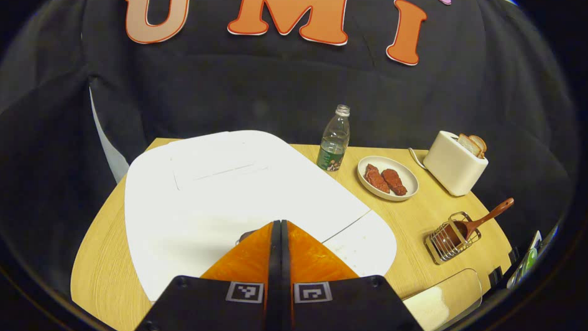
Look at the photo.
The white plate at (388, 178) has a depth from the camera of 524 millimetres.
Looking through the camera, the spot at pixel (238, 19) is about 375 millimetres away.
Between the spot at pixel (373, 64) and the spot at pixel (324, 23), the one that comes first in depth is the spot at pixel (324, 23).
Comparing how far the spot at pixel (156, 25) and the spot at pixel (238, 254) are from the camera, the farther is the spot at pixel (156, 25).
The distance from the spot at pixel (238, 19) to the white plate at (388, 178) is 649 millimetres.
